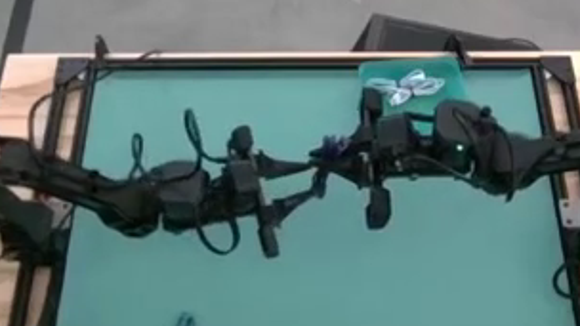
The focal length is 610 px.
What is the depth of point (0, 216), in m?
0.83
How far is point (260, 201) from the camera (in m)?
0.85
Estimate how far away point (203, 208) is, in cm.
82.2
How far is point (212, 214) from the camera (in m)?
0.83
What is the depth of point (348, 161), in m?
0.78
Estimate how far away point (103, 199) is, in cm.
78.3
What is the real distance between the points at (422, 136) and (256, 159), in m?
0.23
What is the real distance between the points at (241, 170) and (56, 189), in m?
0.23
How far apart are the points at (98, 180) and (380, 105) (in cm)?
37.9
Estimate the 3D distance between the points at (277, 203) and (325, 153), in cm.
9.8
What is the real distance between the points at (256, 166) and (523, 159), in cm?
35.8
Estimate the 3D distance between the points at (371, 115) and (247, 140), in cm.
17.7
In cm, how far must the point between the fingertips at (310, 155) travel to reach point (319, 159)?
1.5
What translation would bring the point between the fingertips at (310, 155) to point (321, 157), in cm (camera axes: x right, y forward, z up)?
1.5, -0.8, -0.2
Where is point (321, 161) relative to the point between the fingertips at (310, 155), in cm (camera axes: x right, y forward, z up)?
1.5, -0.3, -0.7
